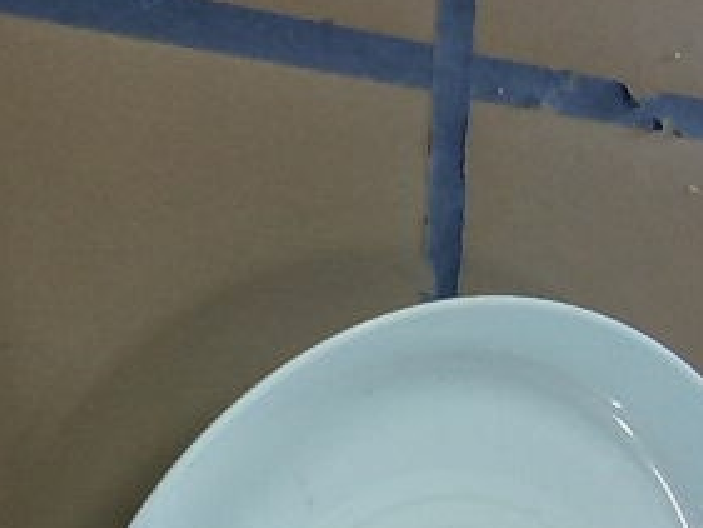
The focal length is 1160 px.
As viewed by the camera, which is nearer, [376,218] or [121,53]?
[121,53]

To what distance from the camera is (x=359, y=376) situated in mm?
222

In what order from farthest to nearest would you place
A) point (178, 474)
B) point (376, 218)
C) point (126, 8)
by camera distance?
point (376, 218)
point (126, 8)
point (178, 474)

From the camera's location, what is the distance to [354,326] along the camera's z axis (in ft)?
0.705

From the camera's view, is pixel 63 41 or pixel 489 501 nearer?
pixel 63 41

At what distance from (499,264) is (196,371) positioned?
0.244ft

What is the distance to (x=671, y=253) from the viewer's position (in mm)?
281

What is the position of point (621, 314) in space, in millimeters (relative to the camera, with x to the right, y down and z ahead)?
(62, 12, 273)

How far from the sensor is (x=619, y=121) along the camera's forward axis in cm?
27.5

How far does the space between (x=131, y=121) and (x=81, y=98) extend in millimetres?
10

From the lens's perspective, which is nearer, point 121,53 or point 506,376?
point 121,53

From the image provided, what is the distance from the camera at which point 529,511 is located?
0.252 metres

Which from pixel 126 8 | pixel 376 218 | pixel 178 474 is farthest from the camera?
pixel 376 218

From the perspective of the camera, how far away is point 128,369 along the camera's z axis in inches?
8.36

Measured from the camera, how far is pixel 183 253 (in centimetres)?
21.9

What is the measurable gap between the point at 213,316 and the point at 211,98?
4.2 cm

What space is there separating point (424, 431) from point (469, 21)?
88mm

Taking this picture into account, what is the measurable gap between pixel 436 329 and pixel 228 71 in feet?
0.209

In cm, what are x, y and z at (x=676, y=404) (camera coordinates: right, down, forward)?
(7.2, 3.1, 26.1)

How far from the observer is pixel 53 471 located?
204mm

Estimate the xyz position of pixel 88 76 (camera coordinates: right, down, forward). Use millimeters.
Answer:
(-48, -34, 212)

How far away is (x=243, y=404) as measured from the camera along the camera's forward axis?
20.3cm

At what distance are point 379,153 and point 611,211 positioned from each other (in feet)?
0.206
